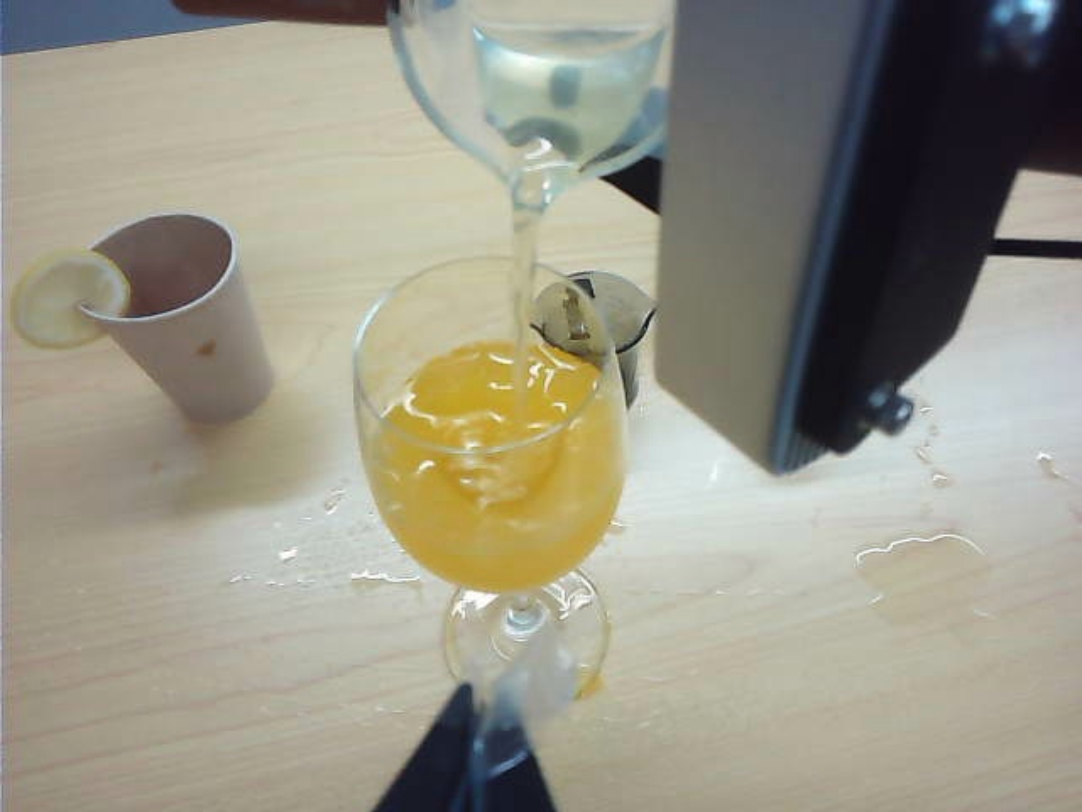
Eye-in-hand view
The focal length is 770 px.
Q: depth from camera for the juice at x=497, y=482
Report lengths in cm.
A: Estimated at 20.1 centimetres.
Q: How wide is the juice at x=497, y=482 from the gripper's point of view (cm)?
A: It measures about 7.3 centimetres.
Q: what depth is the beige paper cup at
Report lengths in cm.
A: 35.7 centimetres or so.
